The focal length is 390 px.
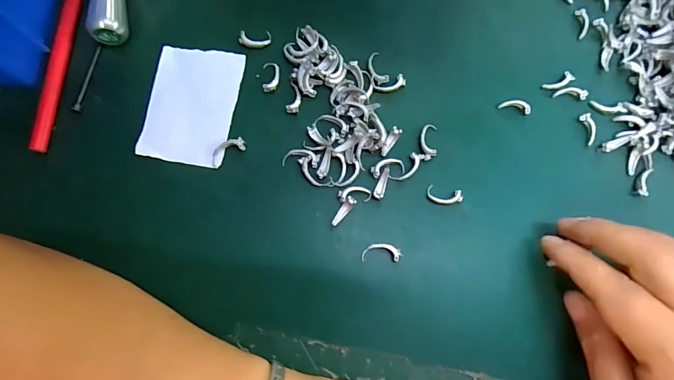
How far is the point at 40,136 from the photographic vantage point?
0.237 metres

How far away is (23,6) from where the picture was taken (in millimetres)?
224

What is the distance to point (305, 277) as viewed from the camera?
232 mm

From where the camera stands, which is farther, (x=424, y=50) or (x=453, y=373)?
(x=424, y=50)

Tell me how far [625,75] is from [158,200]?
31.2cm

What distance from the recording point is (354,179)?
24.1 cm

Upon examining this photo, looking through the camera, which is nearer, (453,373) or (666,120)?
(453,373)

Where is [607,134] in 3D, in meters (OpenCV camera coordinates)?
(0.173, -0.035, 0.250)

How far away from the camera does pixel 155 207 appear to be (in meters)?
0.245

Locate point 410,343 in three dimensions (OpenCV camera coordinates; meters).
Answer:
(0.043, 0.088, 0.227)

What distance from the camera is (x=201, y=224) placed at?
0.241 m

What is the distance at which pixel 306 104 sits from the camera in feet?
0.818

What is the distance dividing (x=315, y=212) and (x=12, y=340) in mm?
151

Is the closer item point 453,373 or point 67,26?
point 453,373

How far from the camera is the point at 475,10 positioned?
0.269 m

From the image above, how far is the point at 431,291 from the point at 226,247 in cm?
12.6

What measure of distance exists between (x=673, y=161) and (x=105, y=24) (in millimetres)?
360

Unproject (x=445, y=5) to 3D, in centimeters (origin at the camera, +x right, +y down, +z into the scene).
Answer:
(7.5, -12.7, 27.1)

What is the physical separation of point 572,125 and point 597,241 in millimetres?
87

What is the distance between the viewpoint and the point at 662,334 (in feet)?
0.554

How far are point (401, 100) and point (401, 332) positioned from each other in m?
0.143
